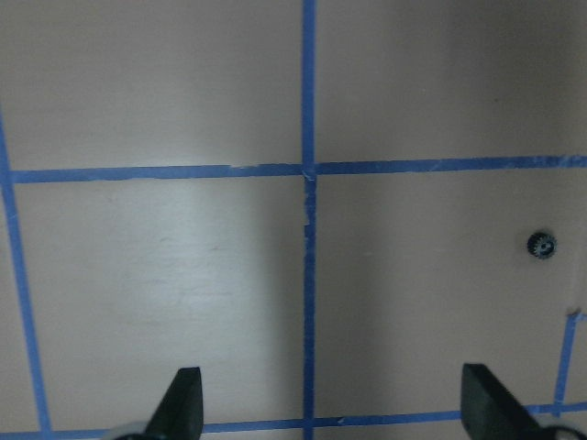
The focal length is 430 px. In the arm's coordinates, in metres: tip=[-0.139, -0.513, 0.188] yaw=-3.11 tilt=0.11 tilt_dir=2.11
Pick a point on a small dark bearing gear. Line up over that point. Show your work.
Small dark bearing gear: at (541, 242)
Going straight down, the gripper lands at: (299, 240)
Offset right in the image ≈ 0.208 m
Offset up in the image ≈ -0.009 m
Image right, in the arm's axes = (cos(yaw), sin(yaw)) = (cos(-3.11), sin(-3.11)) = (-1.000, -0.032)
Image up, in the arm's axes = (-sin(yaw), cos(yaw)) = (0.032, -1.000)
Move = offset right × image right + offset up × image up = 0.208 × (-1.000, -0.032) + (-0.009) × (0.032, -1.000) = (-0.208, 0.002) m
Target = tip + move = (-0.139, -0.513) + (-0.208, 0.002) = (-0.347, -0.511) m
Distance to move = √((-0.208)² + 0.002²) = 0.208 m
Already lined up (within 0.02 m)? 0.208 ≥ 0.02, so no
